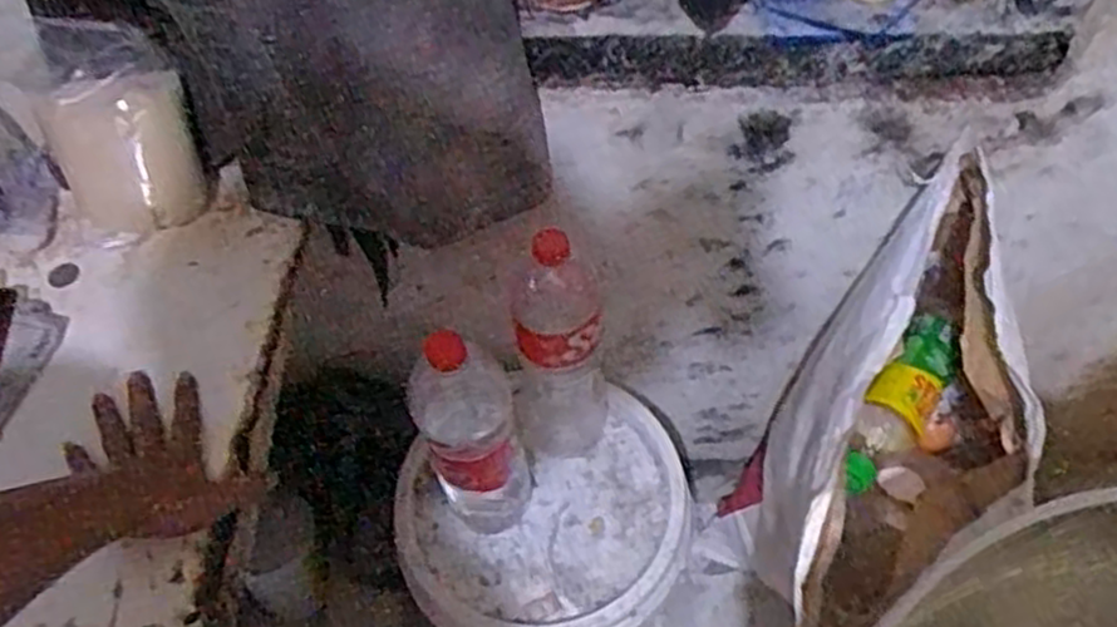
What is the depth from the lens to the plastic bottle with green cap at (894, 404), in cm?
73.4
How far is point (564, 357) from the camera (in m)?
0.85
